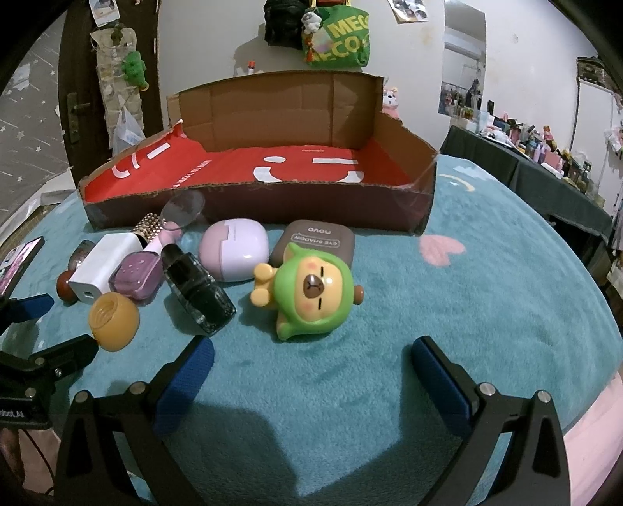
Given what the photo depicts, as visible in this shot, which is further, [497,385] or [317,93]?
[317,93]

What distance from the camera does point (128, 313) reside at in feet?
0.349

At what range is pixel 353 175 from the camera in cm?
27.2

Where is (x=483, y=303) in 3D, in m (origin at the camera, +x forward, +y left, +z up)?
(0.128, -0.114, -0.022)

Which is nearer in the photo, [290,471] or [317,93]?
[290,471]

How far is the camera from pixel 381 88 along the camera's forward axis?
0.273 m

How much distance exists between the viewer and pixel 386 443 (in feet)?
0.247

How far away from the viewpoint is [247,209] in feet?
0.583

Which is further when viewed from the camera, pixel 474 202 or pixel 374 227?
pixel 474 202

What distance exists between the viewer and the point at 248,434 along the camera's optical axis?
0.078 meters

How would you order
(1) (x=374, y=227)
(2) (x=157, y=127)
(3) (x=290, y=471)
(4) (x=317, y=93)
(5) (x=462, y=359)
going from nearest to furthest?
(3) (x=290, y=471)
(5) (x=462, y=359)
(1) (x=374, y=227)
(4) (x=317, y=93)
(2) (x=157, y=127)

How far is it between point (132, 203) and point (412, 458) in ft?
0.892

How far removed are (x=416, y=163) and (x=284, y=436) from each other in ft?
0.675

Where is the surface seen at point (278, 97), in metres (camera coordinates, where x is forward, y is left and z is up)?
(0.316, 0.055, 0.285)

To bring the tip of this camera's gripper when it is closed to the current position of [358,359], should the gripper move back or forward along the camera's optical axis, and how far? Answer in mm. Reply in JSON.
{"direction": "back", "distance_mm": 23}

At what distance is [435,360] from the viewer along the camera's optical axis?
0.083 m

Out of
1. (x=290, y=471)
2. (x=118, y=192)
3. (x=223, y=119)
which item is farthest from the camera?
(x=223, y=119)

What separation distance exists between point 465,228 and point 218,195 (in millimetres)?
223

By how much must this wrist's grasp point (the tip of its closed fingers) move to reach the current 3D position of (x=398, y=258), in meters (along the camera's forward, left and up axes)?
(0.033, -0.060, 0.045)

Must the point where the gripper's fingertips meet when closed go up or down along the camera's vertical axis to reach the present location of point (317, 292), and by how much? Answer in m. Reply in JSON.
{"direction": "up", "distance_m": 0.027}

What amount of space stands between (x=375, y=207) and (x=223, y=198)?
0.114 metres

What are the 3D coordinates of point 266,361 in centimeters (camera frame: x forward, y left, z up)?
(10.5, 2.1, -4.3)

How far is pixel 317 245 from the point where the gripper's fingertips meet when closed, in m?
0.053

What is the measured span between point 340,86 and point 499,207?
0.301 meters

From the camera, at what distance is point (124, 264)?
0.422 feet

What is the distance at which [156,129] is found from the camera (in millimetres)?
1107

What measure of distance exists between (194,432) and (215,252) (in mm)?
99
